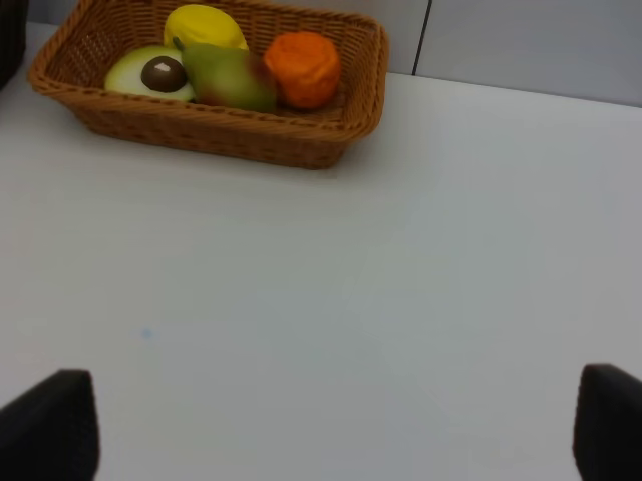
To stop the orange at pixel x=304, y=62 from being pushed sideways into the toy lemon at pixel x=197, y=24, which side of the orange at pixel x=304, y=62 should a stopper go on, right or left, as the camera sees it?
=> left
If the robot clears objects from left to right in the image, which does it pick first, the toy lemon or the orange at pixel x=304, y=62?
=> the toy lemon
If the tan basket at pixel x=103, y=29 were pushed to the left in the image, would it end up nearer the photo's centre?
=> no
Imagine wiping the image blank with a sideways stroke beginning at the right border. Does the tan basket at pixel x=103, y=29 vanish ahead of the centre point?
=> no
